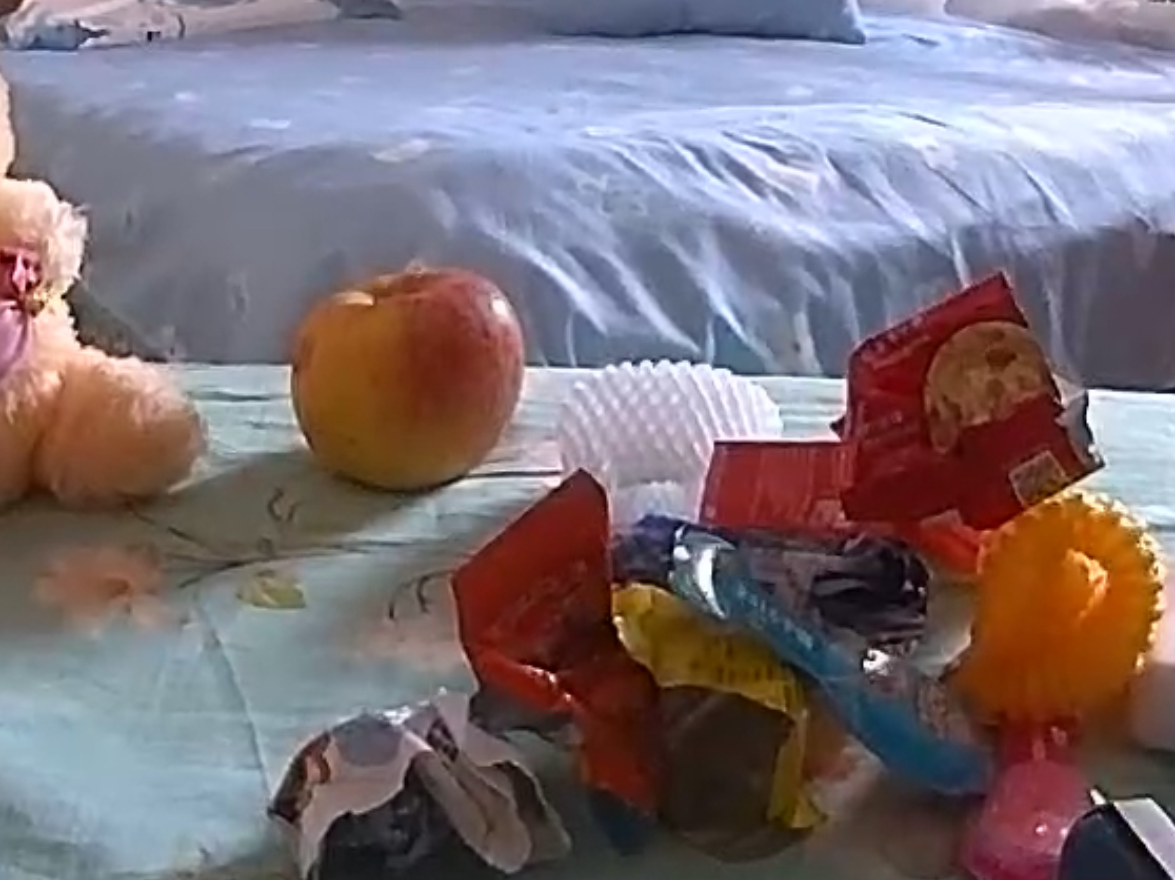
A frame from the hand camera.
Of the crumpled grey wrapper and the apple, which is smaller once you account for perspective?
crumpled grey wrapper
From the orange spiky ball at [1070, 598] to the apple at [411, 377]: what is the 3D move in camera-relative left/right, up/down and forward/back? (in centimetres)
left 19.2, then up 6.8, then forward 15.5
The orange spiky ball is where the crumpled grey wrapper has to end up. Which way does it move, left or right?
right
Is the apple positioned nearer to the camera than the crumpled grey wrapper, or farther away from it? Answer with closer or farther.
farther
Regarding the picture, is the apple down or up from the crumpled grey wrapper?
up
